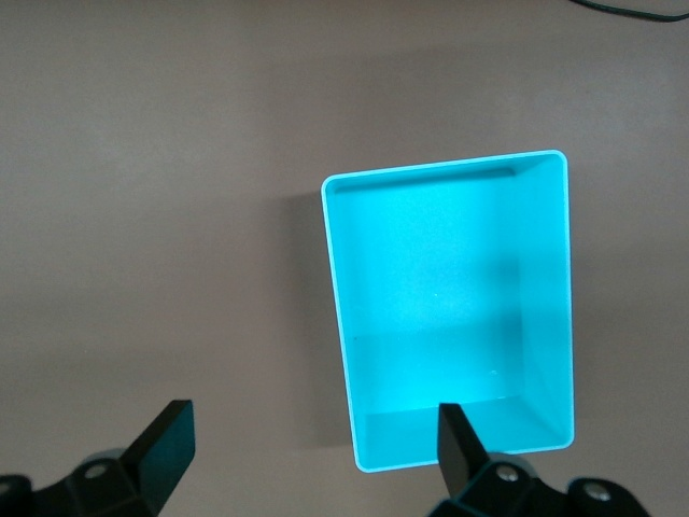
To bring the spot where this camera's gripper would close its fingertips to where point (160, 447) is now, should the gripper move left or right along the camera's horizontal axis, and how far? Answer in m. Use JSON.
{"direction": "left", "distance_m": 0.045}

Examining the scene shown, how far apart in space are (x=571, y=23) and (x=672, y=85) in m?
0.143

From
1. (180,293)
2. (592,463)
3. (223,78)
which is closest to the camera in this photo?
(223,78)

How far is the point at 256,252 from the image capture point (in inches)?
20.06

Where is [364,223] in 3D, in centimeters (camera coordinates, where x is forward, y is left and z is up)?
(50.4, -2.1, 4.4)

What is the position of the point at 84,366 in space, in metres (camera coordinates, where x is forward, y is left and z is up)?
(0.527, 0.335, -0.136)

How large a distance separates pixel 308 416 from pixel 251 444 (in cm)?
8.5

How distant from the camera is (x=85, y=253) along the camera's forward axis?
19.93 inches

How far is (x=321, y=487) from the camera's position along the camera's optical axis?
557 mm

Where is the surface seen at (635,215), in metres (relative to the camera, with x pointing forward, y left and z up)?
(0.511, -0.357, 0.055)

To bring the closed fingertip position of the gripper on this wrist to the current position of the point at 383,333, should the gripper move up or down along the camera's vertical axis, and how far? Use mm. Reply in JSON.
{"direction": "down", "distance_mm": 32}

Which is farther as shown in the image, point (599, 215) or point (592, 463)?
point (592, 463)

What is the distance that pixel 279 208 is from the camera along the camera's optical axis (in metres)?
0.502

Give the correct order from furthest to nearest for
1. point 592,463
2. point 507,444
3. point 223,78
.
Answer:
point 592,463
point 223,78
point 507,444

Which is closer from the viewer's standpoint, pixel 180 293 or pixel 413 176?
pixel 413 176

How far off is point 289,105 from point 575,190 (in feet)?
1.181

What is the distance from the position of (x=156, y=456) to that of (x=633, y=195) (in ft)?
1.896

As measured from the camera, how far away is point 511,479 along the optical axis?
101mm

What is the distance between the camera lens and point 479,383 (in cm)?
53.6

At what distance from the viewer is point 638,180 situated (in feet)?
1.655

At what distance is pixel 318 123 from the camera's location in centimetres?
48.9

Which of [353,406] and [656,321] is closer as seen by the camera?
[353,406]

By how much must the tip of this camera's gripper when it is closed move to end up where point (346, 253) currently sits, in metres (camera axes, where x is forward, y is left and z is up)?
(0.344, -0.010, 0.068)

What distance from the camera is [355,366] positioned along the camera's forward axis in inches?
20.77

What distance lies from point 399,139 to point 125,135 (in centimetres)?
32.4

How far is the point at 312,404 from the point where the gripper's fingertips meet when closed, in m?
0.398

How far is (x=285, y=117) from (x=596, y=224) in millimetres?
401
